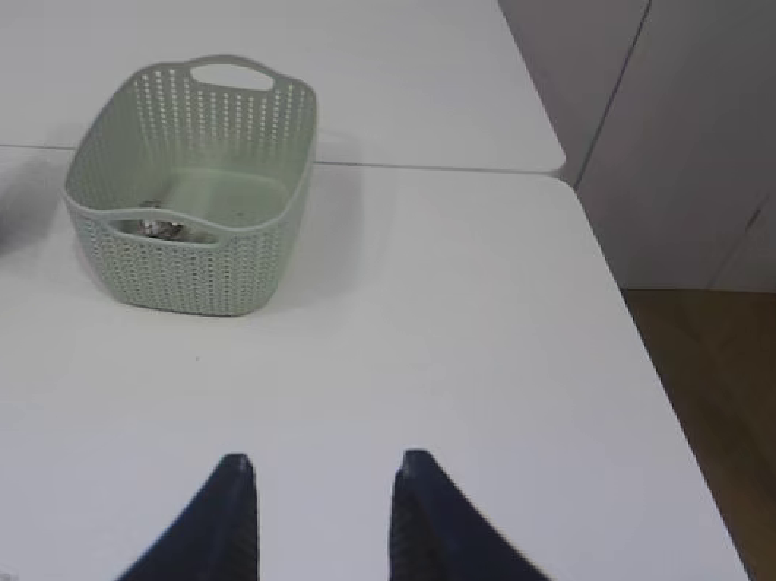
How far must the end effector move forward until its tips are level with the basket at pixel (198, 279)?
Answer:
Close to 342 mm.
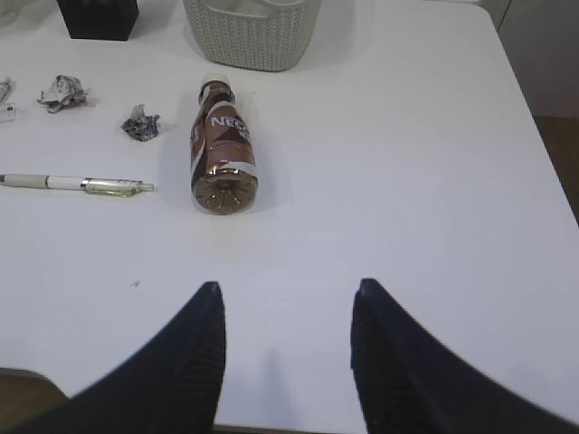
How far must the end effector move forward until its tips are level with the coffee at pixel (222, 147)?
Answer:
Close to 264 mm.
